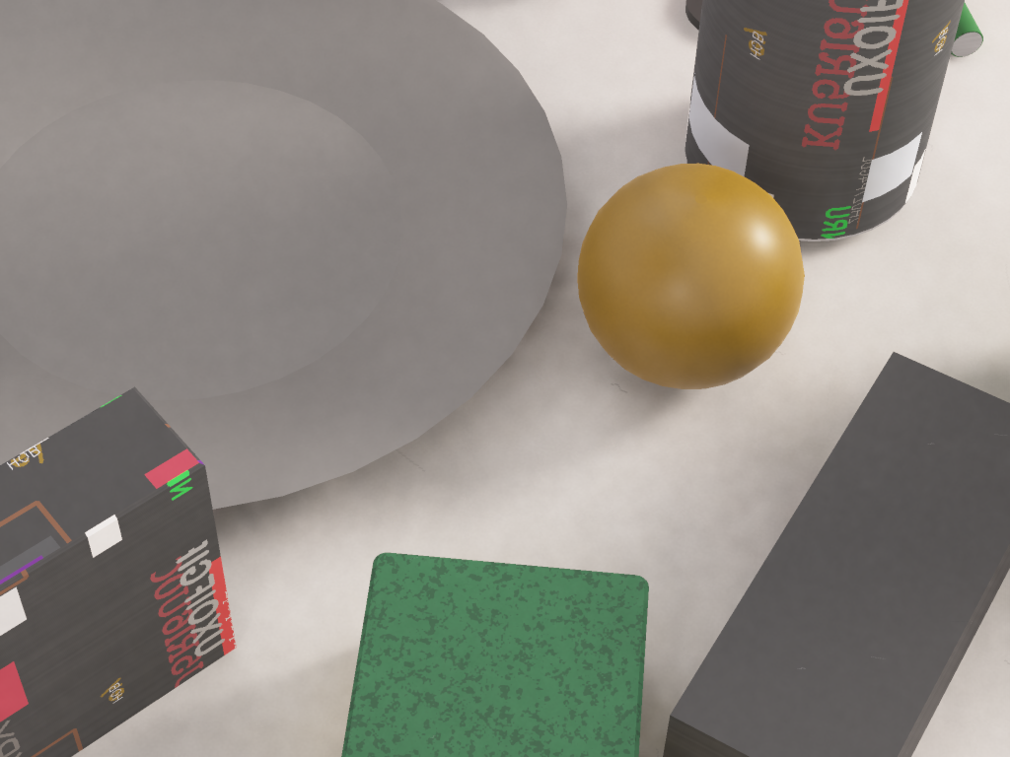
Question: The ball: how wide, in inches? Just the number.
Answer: 2.2

